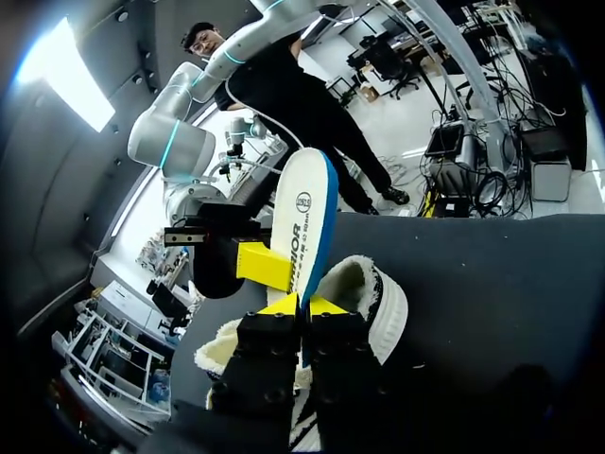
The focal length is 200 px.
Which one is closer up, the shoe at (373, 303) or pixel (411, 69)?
The shoe at (373, 303) and pixel (411, 69) differ in depth, and the closer of them is the shoe at (373, 303).
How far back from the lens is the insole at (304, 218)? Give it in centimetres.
The estimated depth of the insole at (304, 218) from the camera is 11.0 centimetres.
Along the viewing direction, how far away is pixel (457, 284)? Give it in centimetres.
Relative to the camera, pixel (457, 284) sits at a depth of 11.7 centimetres.
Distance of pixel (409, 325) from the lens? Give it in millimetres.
Along the camera's viewing axis, pixel (409, 325) is 127 millimetres out.
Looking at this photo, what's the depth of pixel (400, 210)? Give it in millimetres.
From the viewpoint of this photo, pixel (400, 210) is 1263 millimetres away.
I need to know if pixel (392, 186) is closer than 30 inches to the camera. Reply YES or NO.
NO.
